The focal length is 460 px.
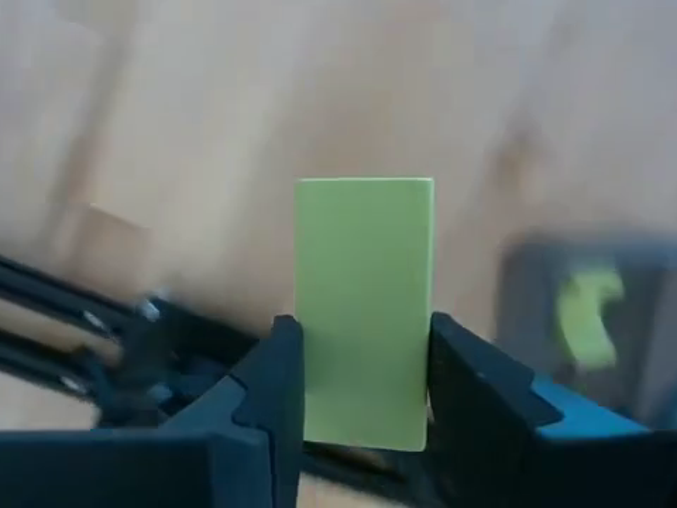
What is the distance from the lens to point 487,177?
1.029ft

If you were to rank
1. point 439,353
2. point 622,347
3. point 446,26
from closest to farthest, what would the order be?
point 439,353 → point 446,26 → point 622,347

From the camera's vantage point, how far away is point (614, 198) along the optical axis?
0.33 m

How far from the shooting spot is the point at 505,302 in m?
0.34

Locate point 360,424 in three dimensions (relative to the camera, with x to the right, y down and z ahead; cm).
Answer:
(0.4, 3.5, 9.4)

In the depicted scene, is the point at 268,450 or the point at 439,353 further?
the point at 439,353

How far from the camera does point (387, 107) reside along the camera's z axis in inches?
11.63

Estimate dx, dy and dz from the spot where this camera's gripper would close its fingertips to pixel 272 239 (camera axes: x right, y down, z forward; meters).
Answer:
(-0.051, -0.030, 0.204)

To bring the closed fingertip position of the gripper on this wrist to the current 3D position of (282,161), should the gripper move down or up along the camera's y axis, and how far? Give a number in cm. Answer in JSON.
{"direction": "up", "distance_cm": 8.1}

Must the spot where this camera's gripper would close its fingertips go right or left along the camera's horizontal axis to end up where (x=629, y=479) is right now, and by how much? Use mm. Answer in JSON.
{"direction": "right", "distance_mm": 20}

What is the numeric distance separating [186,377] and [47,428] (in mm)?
139

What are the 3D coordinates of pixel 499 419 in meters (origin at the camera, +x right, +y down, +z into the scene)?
(0.023, 0.023, 0.065)

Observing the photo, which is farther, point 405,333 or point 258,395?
point 405,333

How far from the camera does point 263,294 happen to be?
32.4cm

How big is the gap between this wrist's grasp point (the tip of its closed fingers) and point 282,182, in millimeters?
209

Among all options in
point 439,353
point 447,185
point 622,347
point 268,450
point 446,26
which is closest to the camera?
point 268,450

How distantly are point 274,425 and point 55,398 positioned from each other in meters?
0.34

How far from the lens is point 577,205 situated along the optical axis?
1.065 ft

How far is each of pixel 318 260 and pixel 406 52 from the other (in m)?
0.24

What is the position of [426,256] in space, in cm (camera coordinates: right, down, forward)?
(1.6, 0.0, 8.5)

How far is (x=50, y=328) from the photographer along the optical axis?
314 mm

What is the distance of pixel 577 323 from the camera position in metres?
0.35

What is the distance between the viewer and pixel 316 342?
9.1 cm

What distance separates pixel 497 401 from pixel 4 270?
1.106ft

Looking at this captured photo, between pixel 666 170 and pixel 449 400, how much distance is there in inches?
12.91

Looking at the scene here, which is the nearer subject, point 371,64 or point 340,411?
point 340,411

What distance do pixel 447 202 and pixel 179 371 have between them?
21.4 cm
